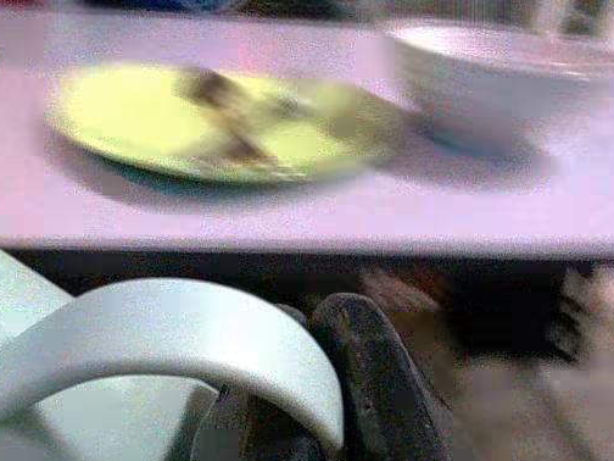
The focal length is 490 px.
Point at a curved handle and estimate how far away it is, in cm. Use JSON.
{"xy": [213, 334], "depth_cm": 6.1}
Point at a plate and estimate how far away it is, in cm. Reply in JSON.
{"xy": [235, 139], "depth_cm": 29.2}
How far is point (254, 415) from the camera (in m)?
0.063
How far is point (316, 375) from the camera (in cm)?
6.5
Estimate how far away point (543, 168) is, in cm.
30.2
